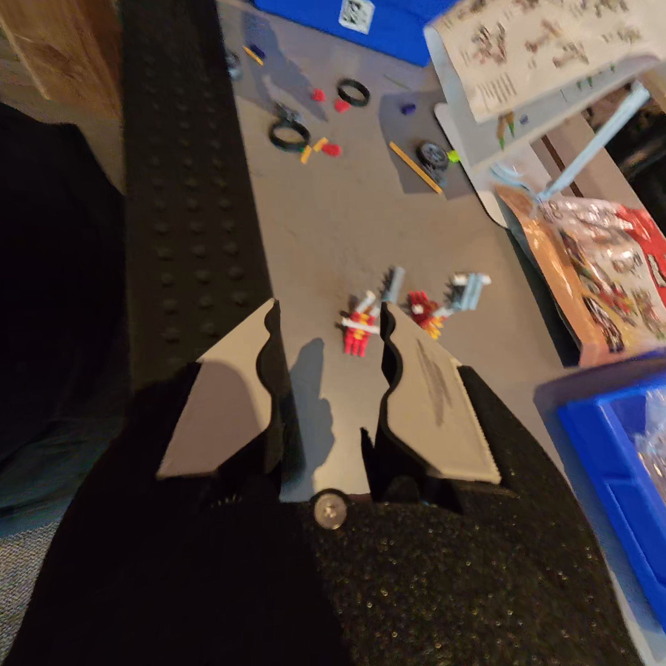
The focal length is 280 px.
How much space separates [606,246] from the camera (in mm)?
401

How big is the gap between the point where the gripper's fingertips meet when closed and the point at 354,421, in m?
0.11

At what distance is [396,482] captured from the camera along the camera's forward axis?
6.0 centimetres

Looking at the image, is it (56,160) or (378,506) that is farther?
(56,160)

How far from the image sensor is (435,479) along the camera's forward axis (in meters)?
0.06

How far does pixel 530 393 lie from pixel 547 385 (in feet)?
0.09

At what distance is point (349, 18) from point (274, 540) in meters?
0.59

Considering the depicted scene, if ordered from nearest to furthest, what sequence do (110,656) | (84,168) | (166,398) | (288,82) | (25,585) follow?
(110,656)
(166,398)
(84,168)
(288,82)
(25,585)

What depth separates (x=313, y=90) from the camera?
353 millimetres

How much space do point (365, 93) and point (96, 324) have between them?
42.2cm

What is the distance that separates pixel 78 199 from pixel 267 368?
27.1 cm

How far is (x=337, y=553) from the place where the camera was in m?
0.05

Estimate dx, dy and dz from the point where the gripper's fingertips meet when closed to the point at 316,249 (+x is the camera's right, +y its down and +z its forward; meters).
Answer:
(-0.017, -0.066, 0.117)

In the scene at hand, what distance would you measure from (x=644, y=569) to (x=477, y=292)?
0.841 feet

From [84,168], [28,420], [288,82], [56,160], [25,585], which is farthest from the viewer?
[25,585]

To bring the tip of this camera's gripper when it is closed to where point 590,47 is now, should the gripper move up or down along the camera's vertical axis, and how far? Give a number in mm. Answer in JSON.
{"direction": "up", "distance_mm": 209}

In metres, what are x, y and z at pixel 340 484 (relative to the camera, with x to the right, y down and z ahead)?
(0.006, 0.110, 0.203)

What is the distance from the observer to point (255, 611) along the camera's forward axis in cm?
4.0

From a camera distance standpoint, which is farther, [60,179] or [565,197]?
[565,197]

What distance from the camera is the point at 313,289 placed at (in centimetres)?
25.3

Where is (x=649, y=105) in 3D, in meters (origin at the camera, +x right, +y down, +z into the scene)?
(1.749, -1.254, 1.544)

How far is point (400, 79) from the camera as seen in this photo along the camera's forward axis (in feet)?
1.38

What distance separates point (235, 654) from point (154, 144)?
31.4cm

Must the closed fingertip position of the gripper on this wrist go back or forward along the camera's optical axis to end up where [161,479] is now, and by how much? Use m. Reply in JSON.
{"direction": "back", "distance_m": 0.093}

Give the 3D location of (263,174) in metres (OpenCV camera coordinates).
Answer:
(-0.071, -0.161, 0.283)

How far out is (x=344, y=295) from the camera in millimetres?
261

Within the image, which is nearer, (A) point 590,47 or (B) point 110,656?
(B) point 110,656
